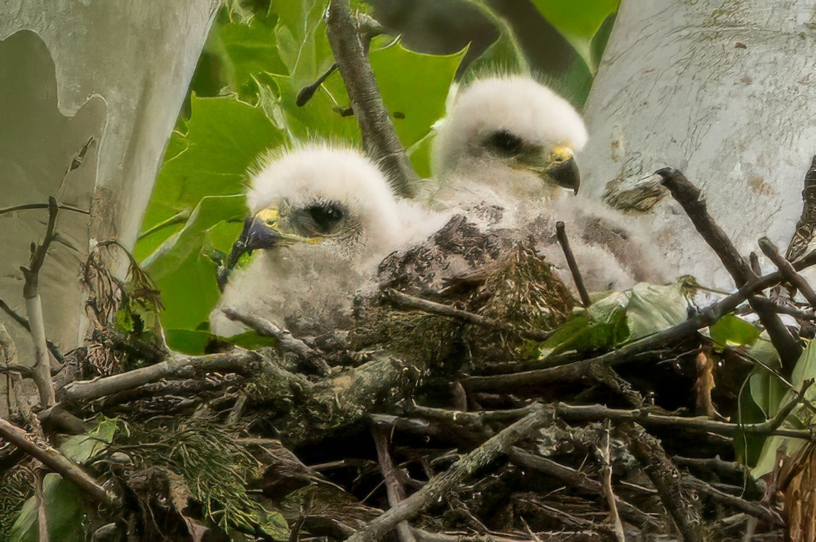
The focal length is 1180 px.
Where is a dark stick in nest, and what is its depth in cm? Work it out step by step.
Location: (572, 264)
Edges: (556, 222), (587, 306)
Size in the image = sqrt((587 - 556)^2 + (306 - 222)^2) = 90 px
Real size ≈ 3.9 cm
Depth = focal length * real size / size in the image = 1180 * 3.9 / 90 = 51.1 cm
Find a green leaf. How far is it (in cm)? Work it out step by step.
Location: (205, 160)
Edges: (134, 253), (253, 108)
Size in the image = sqrt((253 - 134)^2 + (253 - 108)^2) = 188 px
Real size ≈ 8.9 cm
Depth = focal length * real size / size in the image = 1180 * 8.9 / 188 = 55.9 cm
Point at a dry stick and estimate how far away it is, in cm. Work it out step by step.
Location: (37, 309)
Edges: (41, 406), (50, 196)
Size in the image = sqrt((50 - 41)^2 + (406 - 196)^2) = 210 px
Real size ≈ 9.3 cm
Depth = focal length * real size / size in the image = 1180 * 9.3 / 210 = 52.3 cm
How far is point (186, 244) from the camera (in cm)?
56.0
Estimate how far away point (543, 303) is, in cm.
51.3
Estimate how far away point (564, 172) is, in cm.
54.1
